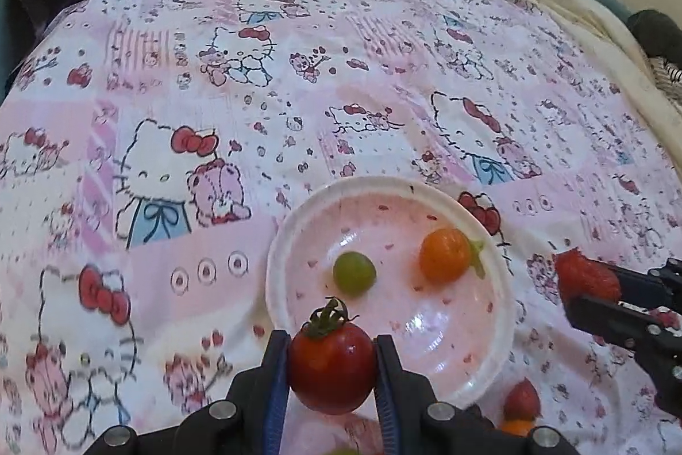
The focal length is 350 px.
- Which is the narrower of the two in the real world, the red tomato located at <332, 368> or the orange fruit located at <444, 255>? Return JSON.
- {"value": "red tomato"}
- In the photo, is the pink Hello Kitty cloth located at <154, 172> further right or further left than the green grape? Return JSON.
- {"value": "left"}
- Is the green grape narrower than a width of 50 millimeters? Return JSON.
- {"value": true}
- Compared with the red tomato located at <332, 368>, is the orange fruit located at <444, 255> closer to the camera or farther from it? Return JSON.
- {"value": "farther"}
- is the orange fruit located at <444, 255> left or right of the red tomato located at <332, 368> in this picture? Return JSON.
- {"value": "right"}
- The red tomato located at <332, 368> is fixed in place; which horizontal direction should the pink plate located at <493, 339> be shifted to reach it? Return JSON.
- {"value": "left"}
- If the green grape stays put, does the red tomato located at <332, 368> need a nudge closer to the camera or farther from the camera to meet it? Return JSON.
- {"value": "farther"}
